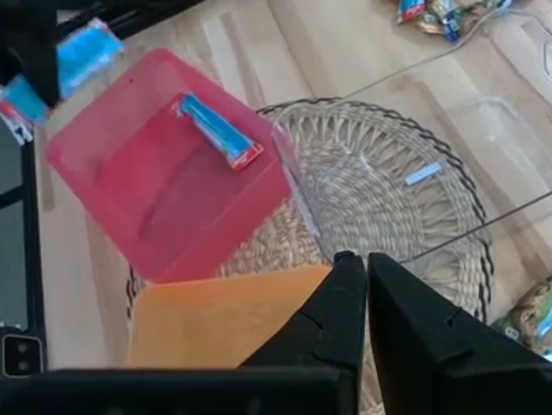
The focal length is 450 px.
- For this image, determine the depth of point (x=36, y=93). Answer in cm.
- Roughly 34.1 centimetres.
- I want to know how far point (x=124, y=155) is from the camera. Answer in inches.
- Roughly 22.9 inches.
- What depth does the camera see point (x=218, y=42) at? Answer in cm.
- Roughly 62.4 centimetres.
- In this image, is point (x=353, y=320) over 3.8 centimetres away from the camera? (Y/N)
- Y.
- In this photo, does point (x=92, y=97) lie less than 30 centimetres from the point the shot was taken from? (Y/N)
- N.
